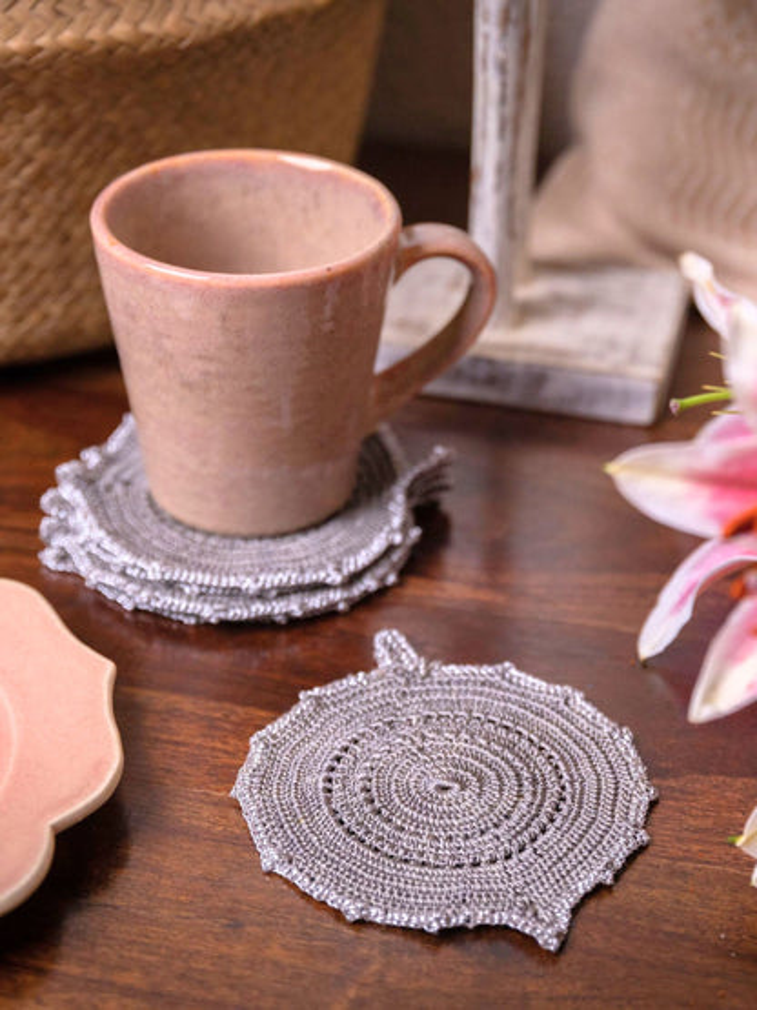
### For my lab report, what is the width of the mug handle at x=452, y=332? A rough figure will do.
I'd put it at 3 centimeters.

### How wide is the pink ceramic mug at x=262, y=326, so I know how far to open the claw? A rough figure will do.
Probably around 11 centimeters.

### Distance of the grey crochet coaster at x=446, y=796 relative to the pink ceramic mug at x=262, y=326? A rough figure will do.
14 centimeters or so.

### I want to know how far the mug rim at x=221, y=275 is from the mug handle at x=452, y=332. A rough figure will do.
11 centimeters or so.

### I want to know how far the pink ceramic mug at x=262, y=326 is from the camera. A rough figure will do.
About 56 centimeters from the camera.

### Can u tell how long the grey crochet coaster at x=446, y=796 is
A rough figure will do.
11 centimeters, roughly.

